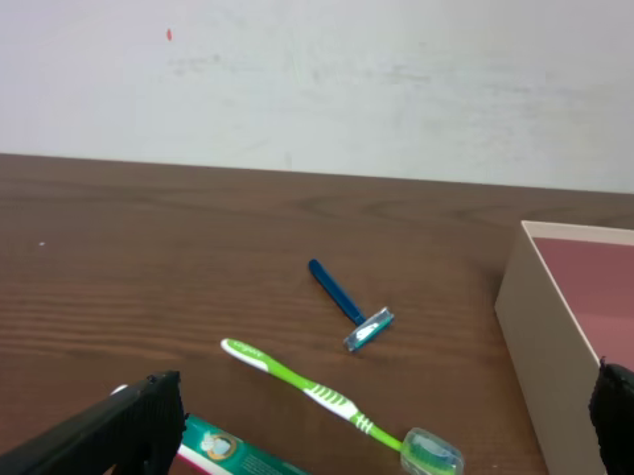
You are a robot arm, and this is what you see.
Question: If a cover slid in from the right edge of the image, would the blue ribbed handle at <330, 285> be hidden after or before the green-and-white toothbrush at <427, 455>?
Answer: after

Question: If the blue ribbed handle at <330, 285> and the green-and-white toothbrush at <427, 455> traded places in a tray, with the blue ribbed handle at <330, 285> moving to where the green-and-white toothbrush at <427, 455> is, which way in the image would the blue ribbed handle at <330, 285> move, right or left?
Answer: right

